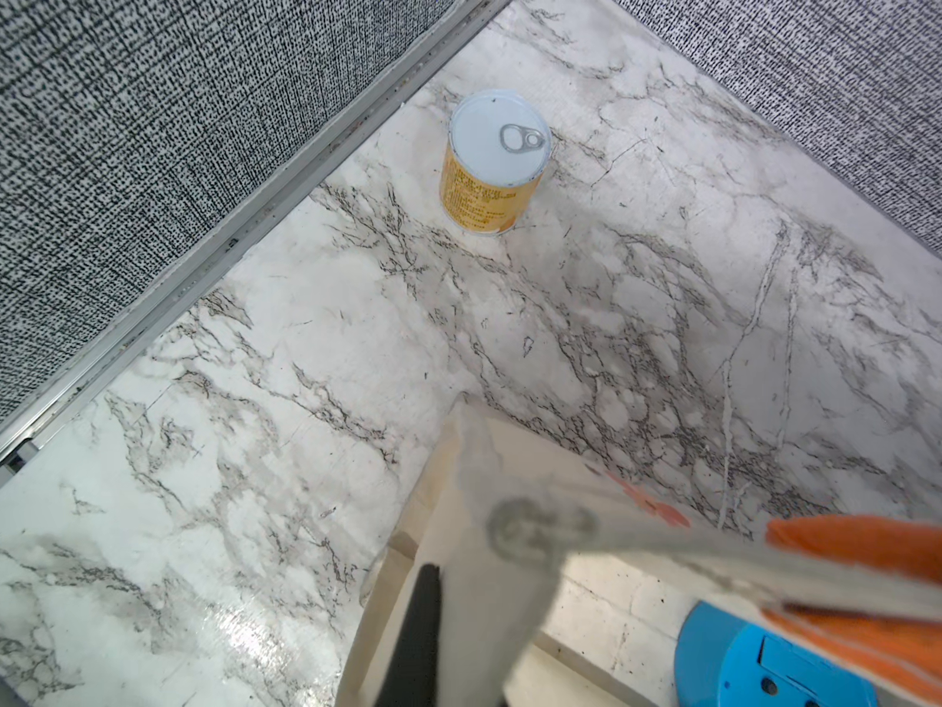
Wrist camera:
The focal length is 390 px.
Question: How wide is the pale round lid seen at <497, 131>, so I know how far to open the claw? No need to be exact. Don't use digits.
Answer: seventy-three millimetres

Question: The pale round lid seen at <497, 131> is how far from the camera? No need to be exact. Don't use digits.
Answer: two hundred seventy-eight millimetres

